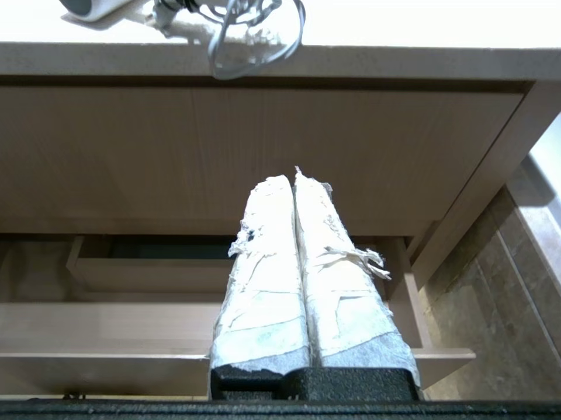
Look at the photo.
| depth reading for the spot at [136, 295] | 81.1 cm |
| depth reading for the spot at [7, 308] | 76.9 cm |
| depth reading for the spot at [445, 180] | 60.3 cm |
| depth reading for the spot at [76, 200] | 60.6 cm |
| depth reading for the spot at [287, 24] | 39.6 cm |
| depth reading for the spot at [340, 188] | 60.7 cm |
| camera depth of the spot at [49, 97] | 44.8 cm |
